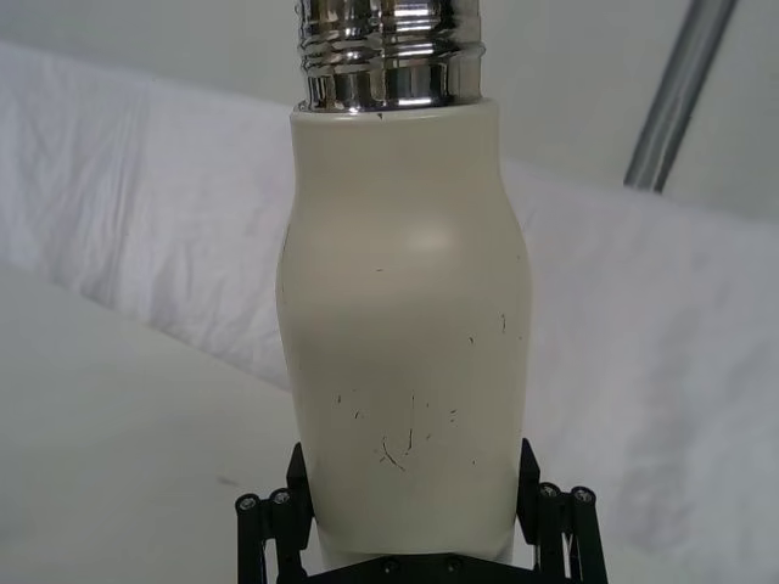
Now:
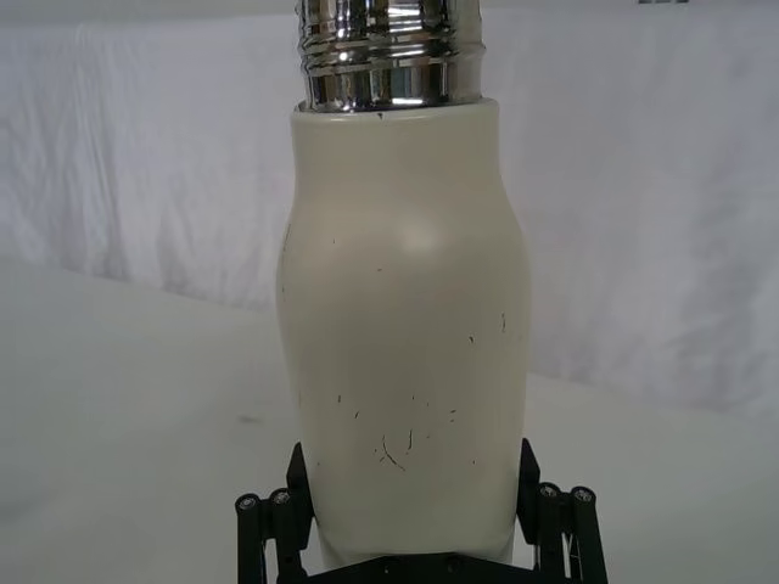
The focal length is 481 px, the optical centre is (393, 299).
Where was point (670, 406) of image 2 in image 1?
[604, 535]
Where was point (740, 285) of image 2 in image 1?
[677, 435]
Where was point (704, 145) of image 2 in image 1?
[662, 312]
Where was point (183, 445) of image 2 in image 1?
[159, 493]
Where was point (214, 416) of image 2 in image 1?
[192, 469]
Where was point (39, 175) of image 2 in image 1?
[56, 190]
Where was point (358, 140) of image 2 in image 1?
moved
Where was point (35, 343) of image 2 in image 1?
[21, 358]
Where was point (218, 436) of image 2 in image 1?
[194, 489]
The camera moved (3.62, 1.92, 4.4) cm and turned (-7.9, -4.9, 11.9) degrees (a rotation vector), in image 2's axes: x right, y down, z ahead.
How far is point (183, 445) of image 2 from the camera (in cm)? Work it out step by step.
Same point in image 1: (159, 493)
Lens distortion: small
With the camera's turn undone = (159, 493) rotated by (7.9, 4.9, -11.9) degrees = (252, 451)
Shift in x = 252 − 183 = 69 px
Pixels from centre = 252 − 393 = -141 px
Depth = (focal length × move right − pixels from centre × move ahead) ÷ shift = (481 × 3.62 − (-141) × 4.4) ÷ 69 = (1741.22 − (-620.4)) ÷ 69 = 2361.62 ÷ 69 = 34.2 cm
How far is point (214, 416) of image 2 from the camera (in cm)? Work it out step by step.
Same point in image 1: (192, 469)
Lens distortion: small
With the camera's turn undone = (192, 469) rotated by (7.9, 4.9, -11.9) degrees = (275, 425)
Shift in x = 275 − 214 = 61 px
Pixels from centre = 275 − 393 = -118 px
Depth = (focal length × move right − pixels from centre × move ahead) ÷ shift = (481 × 3.62 − (-118) × 4.4) ÷ 61 = (1741.22 − (-519.2)) ÷ 61 = 2260.42 ÷ 61 = 37.1 cm
